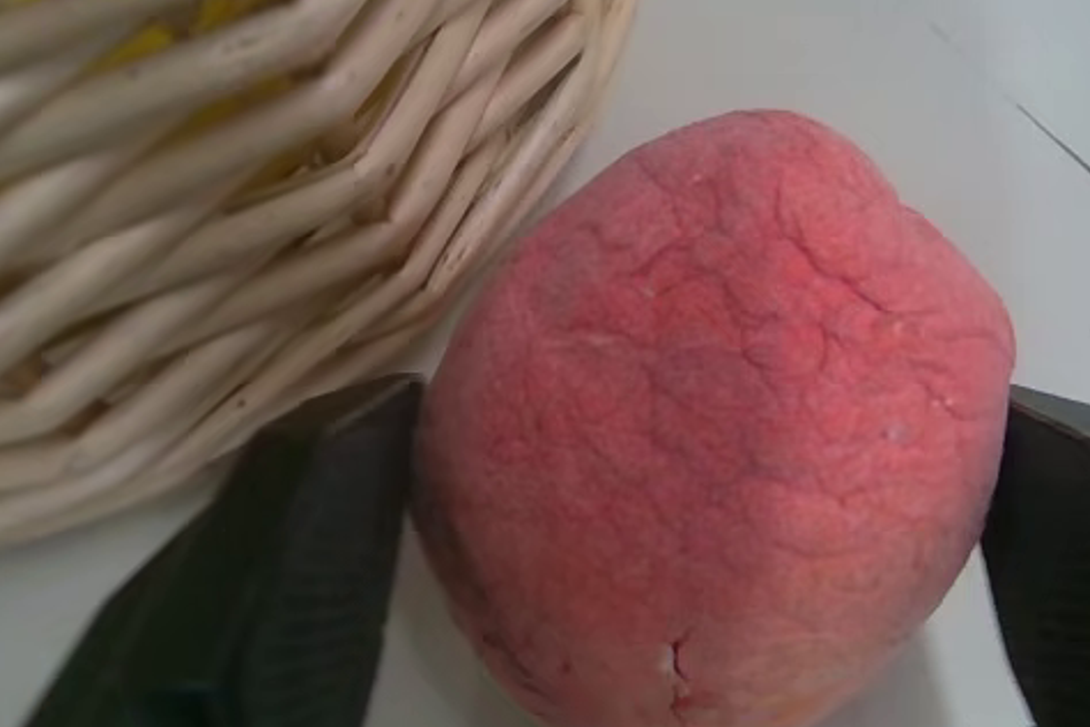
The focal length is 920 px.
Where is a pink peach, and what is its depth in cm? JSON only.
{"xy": [718, 429], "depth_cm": 7.4}
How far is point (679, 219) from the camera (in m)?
0.08
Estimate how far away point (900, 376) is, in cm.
7.6
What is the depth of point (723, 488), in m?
0.07
